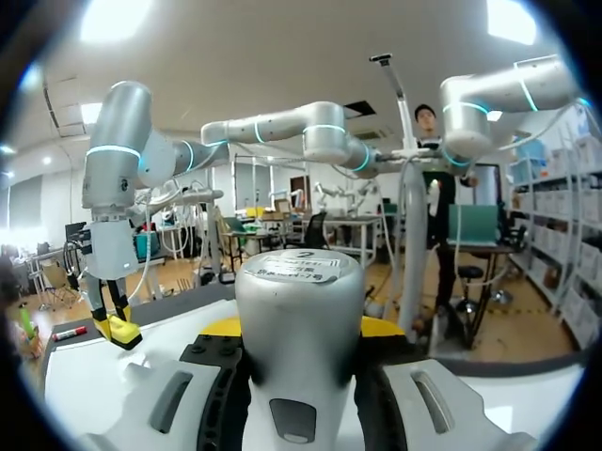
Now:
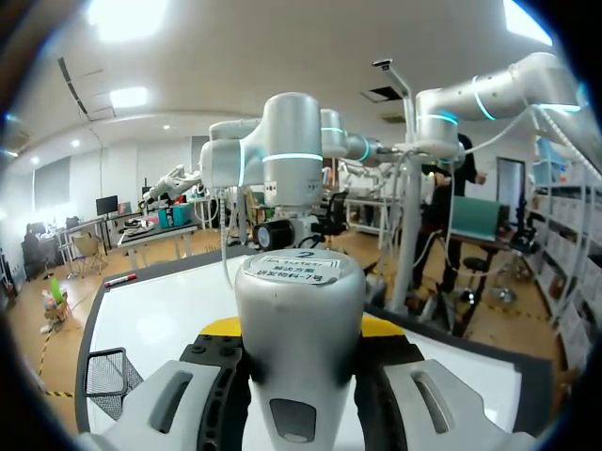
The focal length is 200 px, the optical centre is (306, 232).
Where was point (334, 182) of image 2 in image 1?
[306, 205]
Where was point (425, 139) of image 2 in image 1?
[459, 132]
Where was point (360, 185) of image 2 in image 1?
[335, 206]
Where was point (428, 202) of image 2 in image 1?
[433, 212]
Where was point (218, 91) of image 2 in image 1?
[188, 109]
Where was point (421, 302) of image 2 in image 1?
[426, 321]
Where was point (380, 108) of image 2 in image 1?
[353, 124]
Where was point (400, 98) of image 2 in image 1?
[374, 112]
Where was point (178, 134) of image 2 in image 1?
hidden
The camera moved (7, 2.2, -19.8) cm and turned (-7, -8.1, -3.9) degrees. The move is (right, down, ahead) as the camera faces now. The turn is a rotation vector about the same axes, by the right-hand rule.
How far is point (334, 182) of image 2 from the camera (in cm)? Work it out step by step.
Match in image 1: (306, 205)
Lens distortion: small
Without the rotation = (306, 205) rotated by (7, 8.1, 3.9) degrees = (338, 180)
Parallax in x = 338 - 334 = 4 px, too small to triangulate
Depth by eye: about 560.1 cm
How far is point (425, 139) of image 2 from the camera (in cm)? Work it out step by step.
Match in image 1: (459, 132)
Lens distortion: too large to triangulate
Depth by eye: about 40.3 cm
